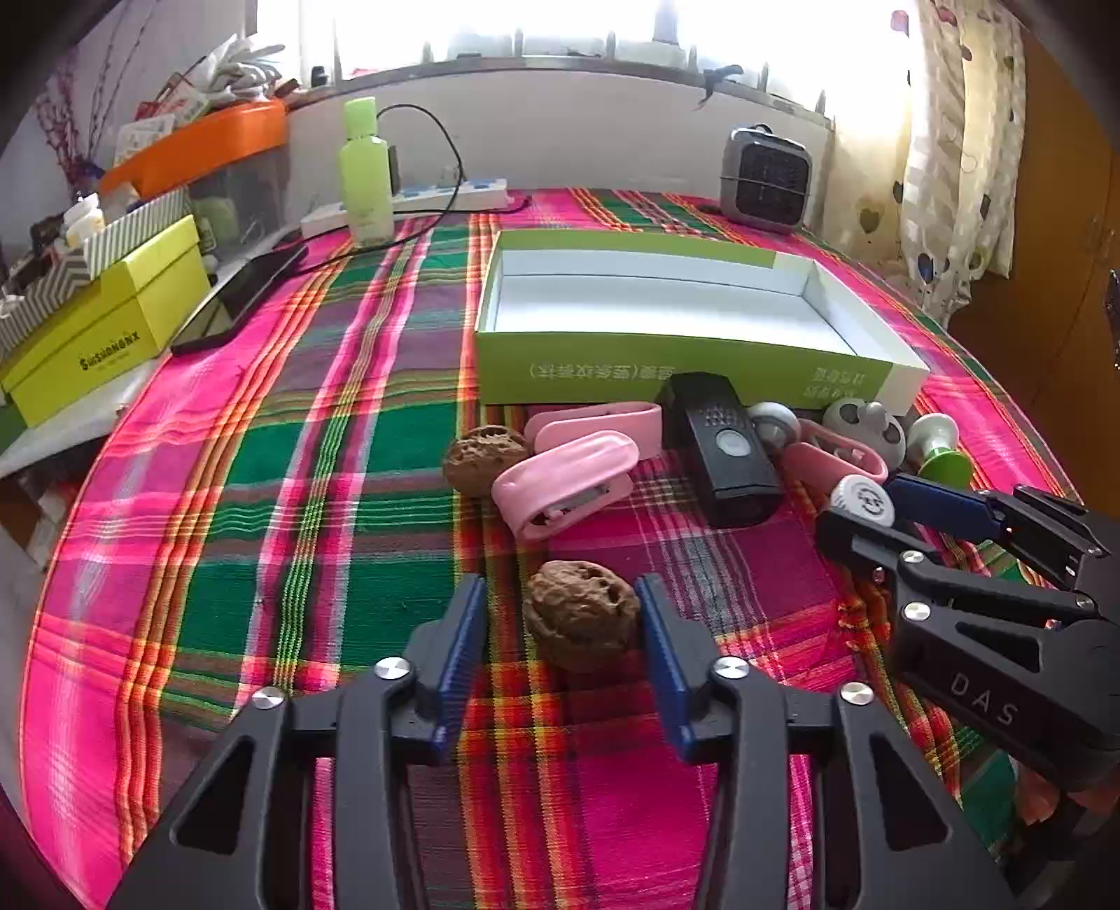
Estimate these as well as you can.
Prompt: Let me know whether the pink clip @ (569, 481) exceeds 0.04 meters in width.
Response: no

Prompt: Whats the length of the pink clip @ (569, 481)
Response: around 0.049 meters

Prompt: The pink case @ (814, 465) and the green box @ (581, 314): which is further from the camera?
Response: the green box

